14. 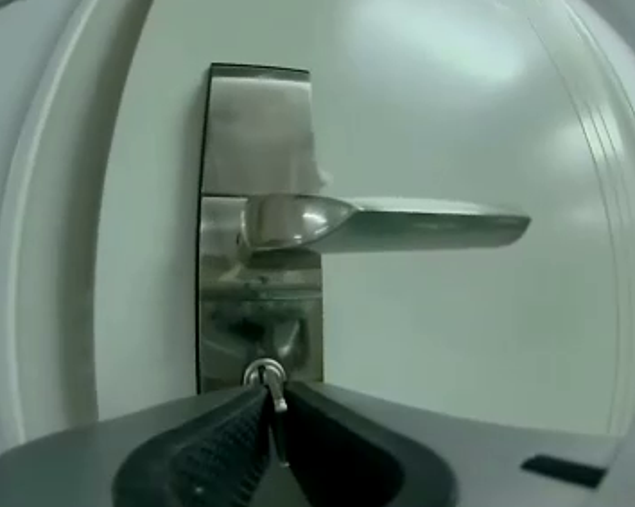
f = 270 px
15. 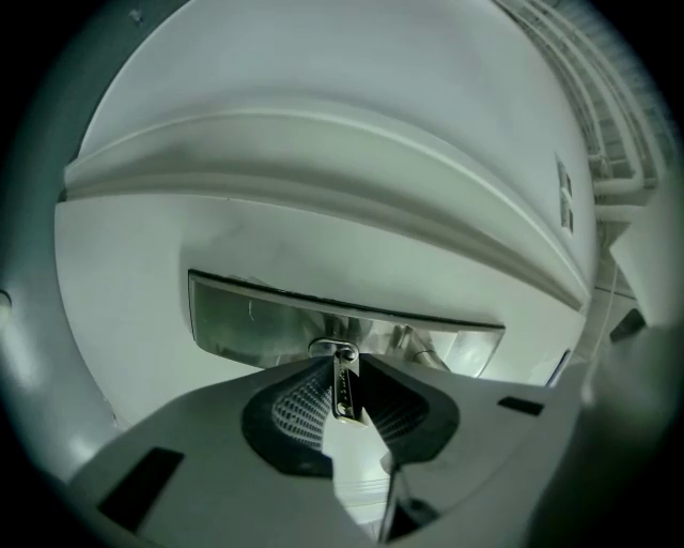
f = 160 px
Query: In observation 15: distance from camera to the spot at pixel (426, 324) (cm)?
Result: approximately 11.2 cm
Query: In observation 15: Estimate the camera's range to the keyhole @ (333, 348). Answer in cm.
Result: approximately 11.8 cm
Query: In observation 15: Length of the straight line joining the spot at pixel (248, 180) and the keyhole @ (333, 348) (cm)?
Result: approximately 14.8 cm
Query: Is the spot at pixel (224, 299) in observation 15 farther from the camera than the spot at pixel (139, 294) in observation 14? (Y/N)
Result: N
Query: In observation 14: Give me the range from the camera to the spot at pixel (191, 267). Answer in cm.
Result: approximately 14.3 cm
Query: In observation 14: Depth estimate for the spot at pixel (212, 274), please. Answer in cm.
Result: approximately 13.7 cm
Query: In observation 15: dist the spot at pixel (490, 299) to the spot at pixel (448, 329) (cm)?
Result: approximately 6.3 cm
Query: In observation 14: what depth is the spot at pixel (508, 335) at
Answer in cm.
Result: approximately 20.5 cm
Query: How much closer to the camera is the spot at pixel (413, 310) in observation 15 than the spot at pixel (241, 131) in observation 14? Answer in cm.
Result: 3.8 cm
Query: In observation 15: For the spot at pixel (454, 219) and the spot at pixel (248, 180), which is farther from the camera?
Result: the spot at pixel (454, 219)
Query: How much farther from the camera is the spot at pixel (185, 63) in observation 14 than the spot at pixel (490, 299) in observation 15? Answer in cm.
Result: 3.6 cm
